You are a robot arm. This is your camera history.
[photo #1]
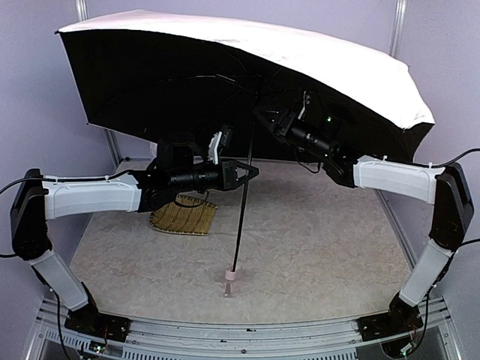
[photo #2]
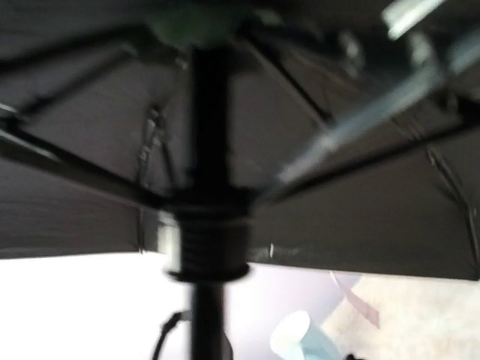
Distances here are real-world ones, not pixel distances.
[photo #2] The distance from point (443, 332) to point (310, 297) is thirty-five centimetres.
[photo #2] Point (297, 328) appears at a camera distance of sixty-three centimetres.
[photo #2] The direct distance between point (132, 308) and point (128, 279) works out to six centimetres.
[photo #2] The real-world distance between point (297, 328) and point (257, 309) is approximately sixteen centimetres.
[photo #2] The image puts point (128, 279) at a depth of seventy centimetres.
